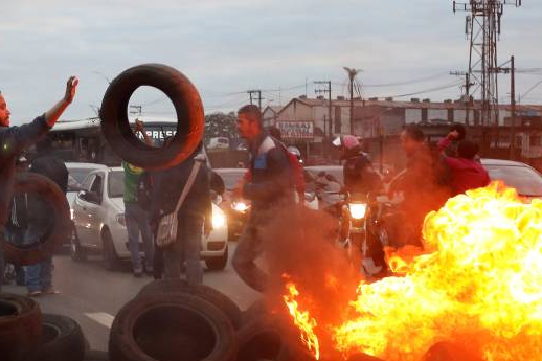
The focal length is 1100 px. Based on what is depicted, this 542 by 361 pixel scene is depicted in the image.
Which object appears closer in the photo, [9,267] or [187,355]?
[187,355]

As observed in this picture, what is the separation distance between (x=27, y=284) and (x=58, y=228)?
510cm

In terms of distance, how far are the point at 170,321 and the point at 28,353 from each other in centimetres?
126

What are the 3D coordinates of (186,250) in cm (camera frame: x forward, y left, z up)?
(1241, 95, -79)

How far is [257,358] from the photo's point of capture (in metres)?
7.70

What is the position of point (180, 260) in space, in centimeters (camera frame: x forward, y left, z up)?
(1258, 103, -91)

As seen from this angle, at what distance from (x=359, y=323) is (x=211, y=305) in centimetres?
107

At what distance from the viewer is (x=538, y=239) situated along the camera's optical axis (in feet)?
24.8

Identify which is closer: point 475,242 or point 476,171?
point 475,242

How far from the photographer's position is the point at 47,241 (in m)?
10.5

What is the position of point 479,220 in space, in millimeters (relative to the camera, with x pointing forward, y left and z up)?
(8108, -1523, -291)

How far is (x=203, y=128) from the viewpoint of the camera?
29.2 feet

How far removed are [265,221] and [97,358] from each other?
13.5ft

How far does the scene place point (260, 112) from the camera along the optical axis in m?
11.5

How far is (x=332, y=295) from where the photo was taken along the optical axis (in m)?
8.41

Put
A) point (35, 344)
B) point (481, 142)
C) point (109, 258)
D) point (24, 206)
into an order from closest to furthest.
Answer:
point (35, 344) → point (24, 206) → point (109, 258) → point (481, 142)

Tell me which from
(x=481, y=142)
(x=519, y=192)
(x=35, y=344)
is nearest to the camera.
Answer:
(x=35, y=344)

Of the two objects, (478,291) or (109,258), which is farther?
(109,258)

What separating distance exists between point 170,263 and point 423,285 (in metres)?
5.07

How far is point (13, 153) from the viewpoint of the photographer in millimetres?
8006

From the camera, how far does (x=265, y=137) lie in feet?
38.9

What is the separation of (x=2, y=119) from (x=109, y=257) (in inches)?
442

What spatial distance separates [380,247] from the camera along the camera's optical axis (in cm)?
1581
